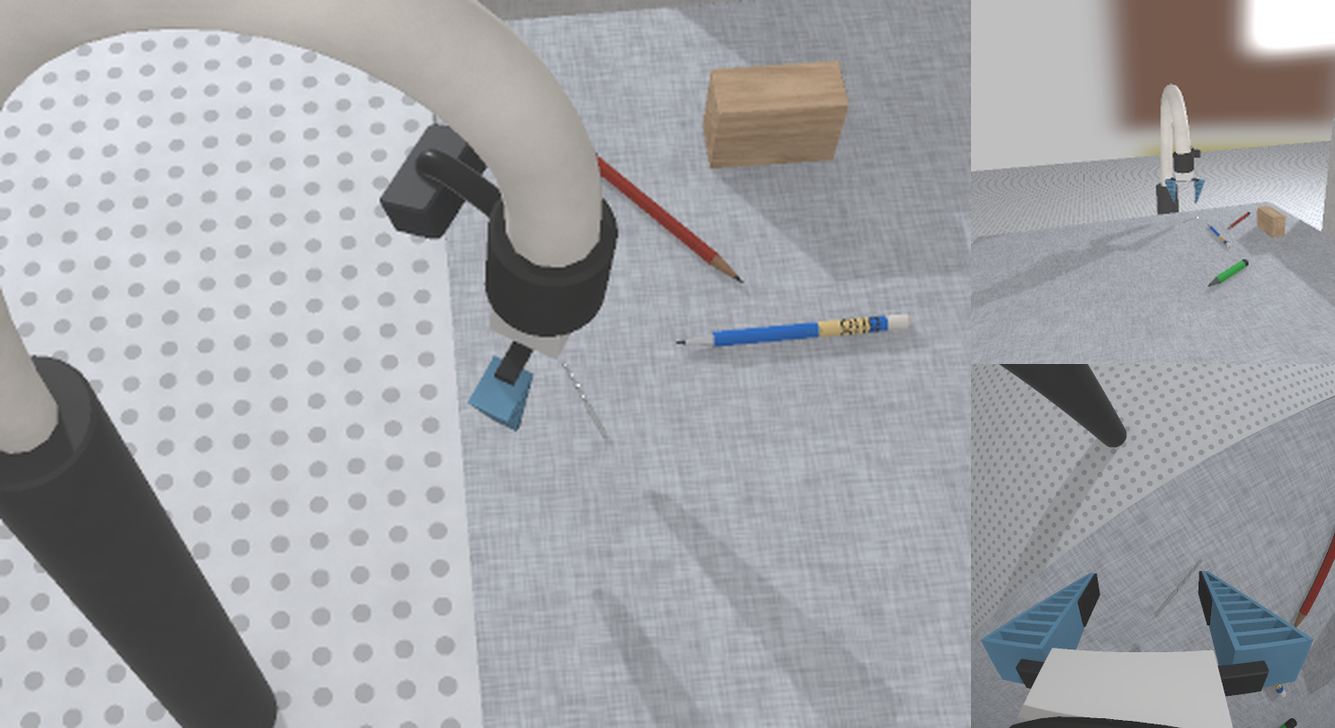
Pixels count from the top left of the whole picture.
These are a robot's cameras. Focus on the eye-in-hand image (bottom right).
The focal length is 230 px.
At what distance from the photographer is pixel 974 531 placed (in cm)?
83.7

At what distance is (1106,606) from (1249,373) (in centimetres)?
94.9

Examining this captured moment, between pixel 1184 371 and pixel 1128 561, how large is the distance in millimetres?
829

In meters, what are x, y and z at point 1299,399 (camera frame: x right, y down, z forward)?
(0.565, -0.606, 0.677)

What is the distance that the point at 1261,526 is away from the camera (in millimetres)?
175

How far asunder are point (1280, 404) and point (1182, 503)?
86.5 cm

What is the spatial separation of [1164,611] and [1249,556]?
0.278ft

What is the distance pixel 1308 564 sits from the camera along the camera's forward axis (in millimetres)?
181

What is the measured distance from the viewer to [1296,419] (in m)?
0.15

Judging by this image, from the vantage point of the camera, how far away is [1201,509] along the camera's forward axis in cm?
17.4

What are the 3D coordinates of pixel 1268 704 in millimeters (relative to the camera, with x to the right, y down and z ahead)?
(148, 202, 224)

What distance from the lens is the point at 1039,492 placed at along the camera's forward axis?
79.7cm

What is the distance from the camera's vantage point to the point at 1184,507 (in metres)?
0.17

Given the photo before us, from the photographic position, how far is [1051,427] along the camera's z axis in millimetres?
741
